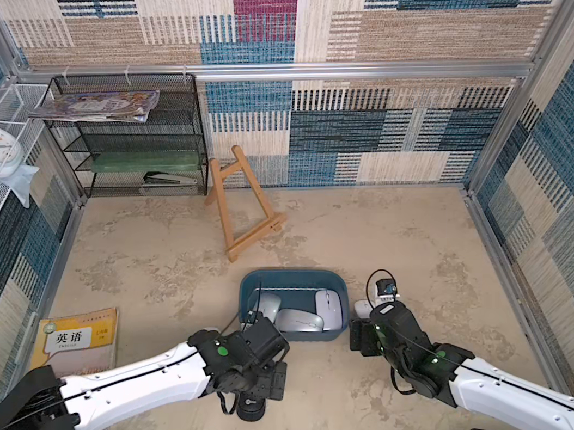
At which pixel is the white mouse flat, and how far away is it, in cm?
(328, 301), 96.1 cm
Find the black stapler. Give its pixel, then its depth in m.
(151, 177), 1.107 m
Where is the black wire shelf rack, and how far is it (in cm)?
(158, 153), 112.1 cm
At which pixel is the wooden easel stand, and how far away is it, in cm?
(275, 221), 108.8 cm
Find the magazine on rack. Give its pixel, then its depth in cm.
(127, 106), 88.8 cm
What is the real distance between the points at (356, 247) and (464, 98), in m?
0.463
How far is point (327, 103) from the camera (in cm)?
105.2
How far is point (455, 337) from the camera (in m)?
0.936
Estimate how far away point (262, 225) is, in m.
1.080
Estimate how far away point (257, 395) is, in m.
0.720
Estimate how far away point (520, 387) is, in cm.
52.8
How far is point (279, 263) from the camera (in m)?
1.065
